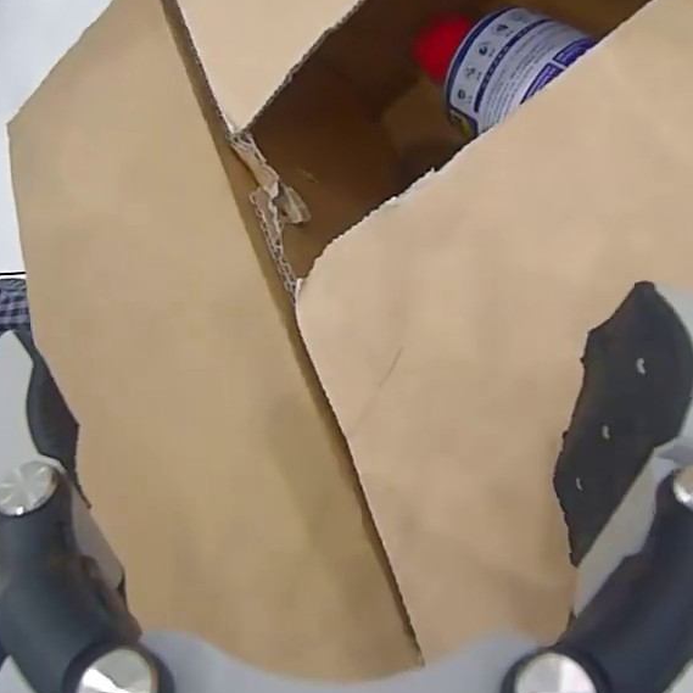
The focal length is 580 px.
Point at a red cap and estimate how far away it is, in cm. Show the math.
Position in the image: (426, 52)
Edge pixels: (423, 71), (453, 15)
Size in pixels = √((453 − 423)² + (71 − 15)²) = 64 px
Real size ≈ 3.1 cm
Distance from the camera = focal length × real size / size in pixels = 580 × 3.1 / 64 = 28.1 cm
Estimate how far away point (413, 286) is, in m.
0.156
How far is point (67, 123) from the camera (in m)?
0.274
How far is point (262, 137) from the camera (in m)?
0.224
